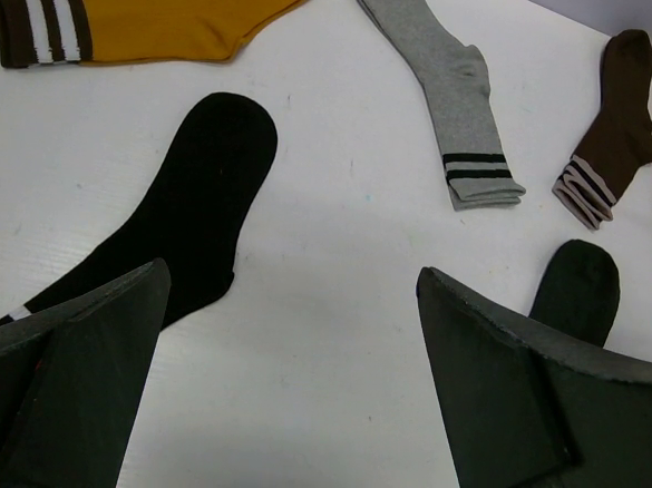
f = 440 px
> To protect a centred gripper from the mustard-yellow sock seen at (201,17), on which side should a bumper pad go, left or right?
Left.
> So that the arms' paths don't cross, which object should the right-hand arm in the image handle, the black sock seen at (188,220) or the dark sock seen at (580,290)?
The dark sock.
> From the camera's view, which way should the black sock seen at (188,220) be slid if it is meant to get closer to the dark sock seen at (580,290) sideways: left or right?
Right.
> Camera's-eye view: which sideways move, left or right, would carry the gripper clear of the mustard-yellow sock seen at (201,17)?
Right.
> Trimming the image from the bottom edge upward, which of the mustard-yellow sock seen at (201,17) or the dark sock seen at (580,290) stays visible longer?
The mustard-yellow sock.
